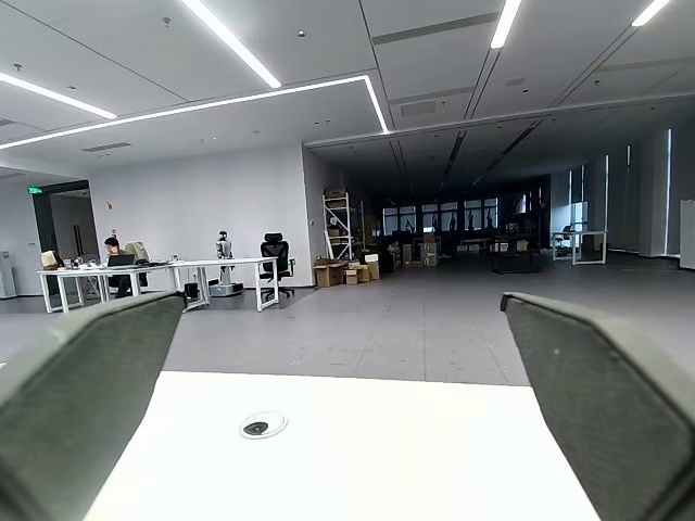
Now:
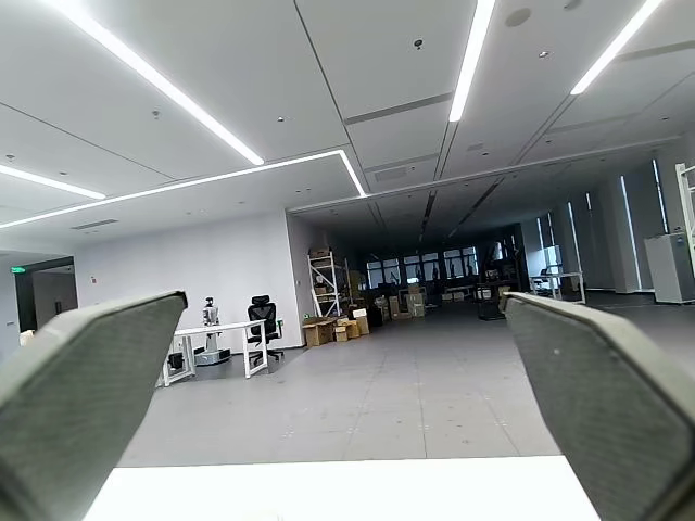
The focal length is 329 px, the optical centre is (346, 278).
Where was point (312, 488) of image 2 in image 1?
[317, 398]
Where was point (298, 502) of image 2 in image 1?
[303, 408]
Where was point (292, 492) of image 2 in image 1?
[298, 399]
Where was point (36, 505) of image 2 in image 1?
on the gripper
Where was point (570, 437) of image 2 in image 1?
on the gripper
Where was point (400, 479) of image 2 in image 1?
[405, 396]
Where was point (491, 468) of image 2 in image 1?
[500, 393]
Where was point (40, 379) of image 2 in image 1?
on the gripper
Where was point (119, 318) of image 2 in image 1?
on the gripper
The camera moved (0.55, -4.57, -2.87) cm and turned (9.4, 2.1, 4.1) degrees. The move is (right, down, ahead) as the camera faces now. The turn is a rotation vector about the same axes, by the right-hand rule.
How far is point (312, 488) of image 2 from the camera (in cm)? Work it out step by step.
Same point in image 1: (317, 398)
Lens distortion: small
Corrected for the turn = (317, 398) rotated by (-9.4, -2.1, -4.1) degrees = (313, 467)
Shift in y = 467 - 488 = -21 px
Pixels from centre = 467 - 278 = 189 px
Depth = (focal length * move down - pixels from centre * move ahead) / shift = (329 * (-4.57) - 189 * (-2.87)) / (-21) = (-1503.53 - (-542.43)) / (-21) = -961.1 / (-21) = 45.8 cm
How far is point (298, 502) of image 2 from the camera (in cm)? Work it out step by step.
Same point in image 1: (303, 408)
Lens distortion: small
Corrected for the turn = (303, 408) rotated by (-9.4, -2.1, -4.1) degrees = (299, 480)
Shift in y = 480 - 502 = -22 px
Pixels from centre = 480 - 278 = 202 px
Depth = (focal length * move down - pixels from centre * move ahead) / shift = (329 * (-4.57) - 202 * (-2.87)) / (-22) = (-1503.53 - (-579.74)) / (-22) = -923.79 / (-22) = 42.0 cm
